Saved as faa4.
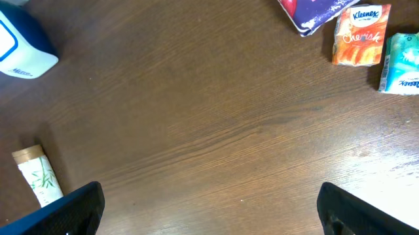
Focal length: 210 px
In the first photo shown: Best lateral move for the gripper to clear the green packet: left.
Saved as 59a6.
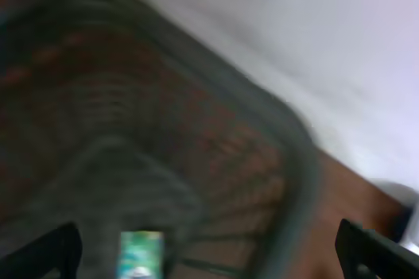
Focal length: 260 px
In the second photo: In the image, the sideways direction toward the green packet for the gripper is left.
